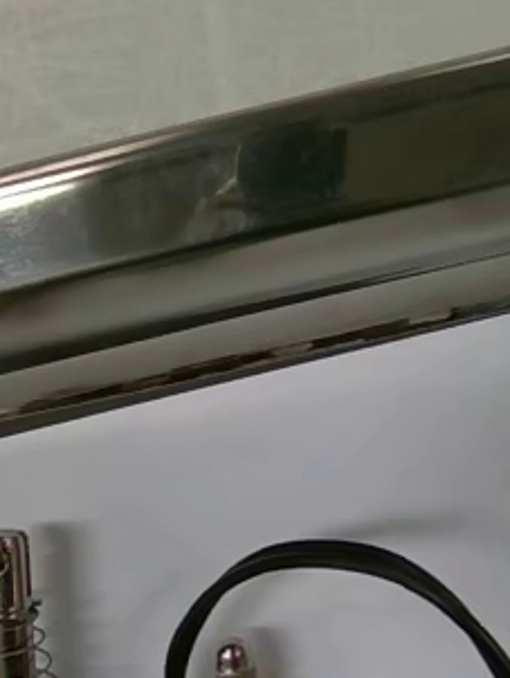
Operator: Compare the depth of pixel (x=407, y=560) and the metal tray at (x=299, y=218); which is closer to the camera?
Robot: metal tray at (x=299, y=218)
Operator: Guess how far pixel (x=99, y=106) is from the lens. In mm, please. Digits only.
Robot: 119
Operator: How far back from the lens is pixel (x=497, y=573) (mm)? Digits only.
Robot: 114
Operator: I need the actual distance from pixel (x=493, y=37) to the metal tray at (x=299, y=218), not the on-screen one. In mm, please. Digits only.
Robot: 47
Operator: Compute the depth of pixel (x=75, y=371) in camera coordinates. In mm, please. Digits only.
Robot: 109
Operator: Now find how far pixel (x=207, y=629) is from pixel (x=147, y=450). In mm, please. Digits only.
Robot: 26
